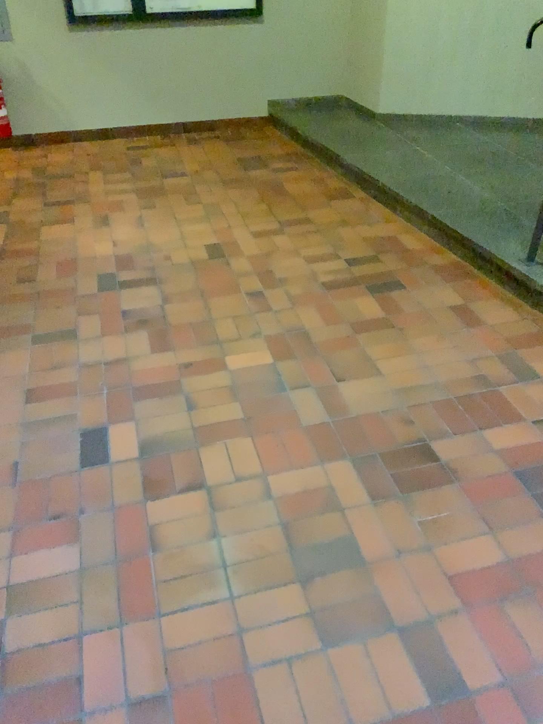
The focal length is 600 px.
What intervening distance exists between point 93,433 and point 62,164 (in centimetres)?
322

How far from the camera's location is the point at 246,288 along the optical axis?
3086 millimetres

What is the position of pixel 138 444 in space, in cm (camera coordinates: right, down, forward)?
(-48, 33, 218)

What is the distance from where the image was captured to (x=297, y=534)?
1.85 meters

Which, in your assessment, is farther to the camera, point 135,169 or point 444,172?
point 135,169

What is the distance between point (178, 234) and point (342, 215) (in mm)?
1044

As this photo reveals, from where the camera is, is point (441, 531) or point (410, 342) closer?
point (441, 531)

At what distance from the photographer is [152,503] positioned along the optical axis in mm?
1955

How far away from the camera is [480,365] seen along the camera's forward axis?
255cm

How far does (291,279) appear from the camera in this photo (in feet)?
10.3

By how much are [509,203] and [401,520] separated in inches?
93.7

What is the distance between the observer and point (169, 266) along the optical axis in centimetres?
329

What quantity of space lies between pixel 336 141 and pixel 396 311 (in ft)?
7.40

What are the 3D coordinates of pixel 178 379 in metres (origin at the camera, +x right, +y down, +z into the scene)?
(-0.38, 0.10, 2.48)

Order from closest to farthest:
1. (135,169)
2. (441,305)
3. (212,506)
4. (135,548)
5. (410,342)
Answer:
(135,548) → (212,506) → (410,342) → (441,305) → (135,169)

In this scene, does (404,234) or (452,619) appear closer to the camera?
(452,619)

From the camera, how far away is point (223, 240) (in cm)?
355

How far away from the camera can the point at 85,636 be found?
159 centimetres

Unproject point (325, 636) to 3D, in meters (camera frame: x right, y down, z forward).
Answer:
(0.14, 0.74, 1.58)

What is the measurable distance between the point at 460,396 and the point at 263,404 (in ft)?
2.57

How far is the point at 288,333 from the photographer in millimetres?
2748

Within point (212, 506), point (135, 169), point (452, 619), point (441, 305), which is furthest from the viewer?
point (135, 169)

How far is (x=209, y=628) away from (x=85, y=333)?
1578 mm
